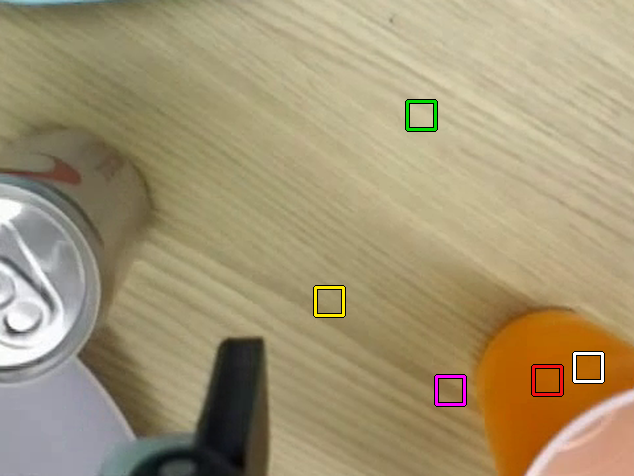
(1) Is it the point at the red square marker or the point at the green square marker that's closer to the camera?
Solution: The point at the red square marker
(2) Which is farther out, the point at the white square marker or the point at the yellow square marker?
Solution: The point at the yellow square marker
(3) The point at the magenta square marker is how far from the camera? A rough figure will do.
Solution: 374 mm
